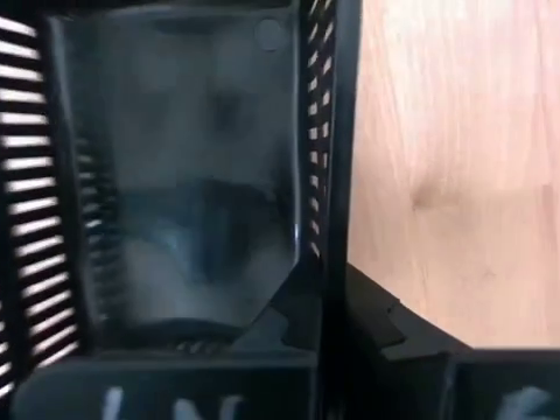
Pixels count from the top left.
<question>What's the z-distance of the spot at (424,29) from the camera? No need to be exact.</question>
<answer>~12 cm</answer>
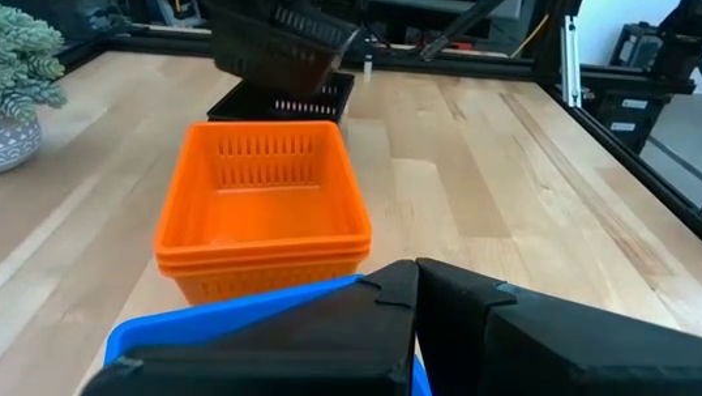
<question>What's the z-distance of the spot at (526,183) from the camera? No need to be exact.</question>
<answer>~45 cm</answer>
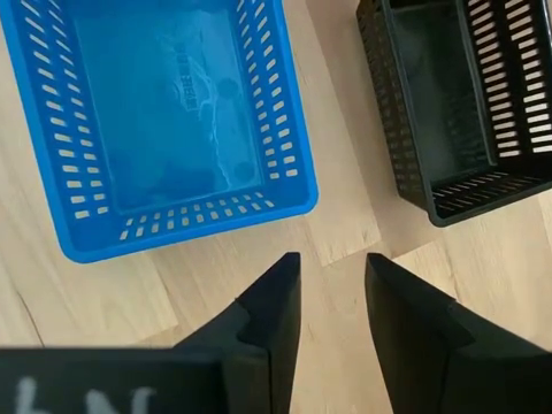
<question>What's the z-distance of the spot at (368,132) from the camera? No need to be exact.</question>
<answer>~25 cm</answer>
